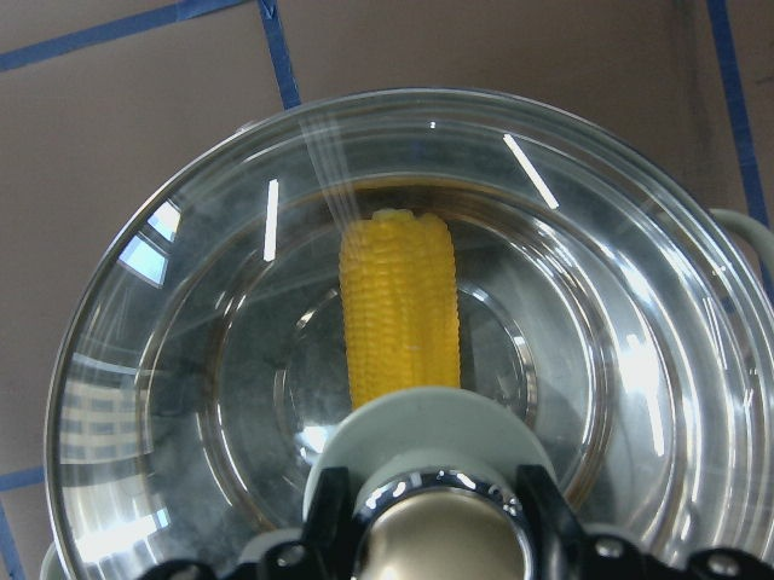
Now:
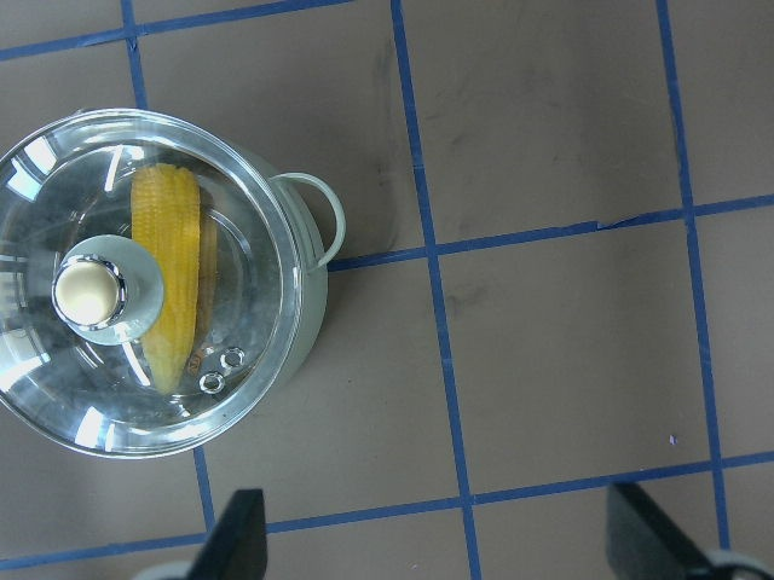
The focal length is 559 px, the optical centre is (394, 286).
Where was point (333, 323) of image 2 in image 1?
hidden
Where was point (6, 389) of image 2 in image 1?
out of view
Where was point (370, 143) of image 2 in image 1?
[670, 134]
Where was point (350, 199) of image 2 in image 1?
hidden
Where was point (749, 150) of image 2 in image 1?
out of view
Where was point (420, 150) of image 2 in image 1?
[751, 138]
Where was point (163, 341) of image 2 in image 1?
hidden
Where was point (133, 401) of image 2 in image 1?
out of view
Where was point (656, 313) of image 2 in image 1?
out of view
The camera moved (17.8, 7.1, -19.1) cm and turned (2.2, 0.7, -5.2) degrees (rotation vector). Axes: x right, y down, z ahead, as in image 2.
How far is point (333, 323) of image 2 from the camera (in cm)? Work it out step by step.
Same point in image 1: hidden, so can't triangulate
Estimated depth: about 51.8 cm
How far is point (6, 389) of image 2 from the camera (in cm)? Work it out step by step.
Same point in image 1: out of view, so can't triangulate
Estimated depth: about 39.0 cm
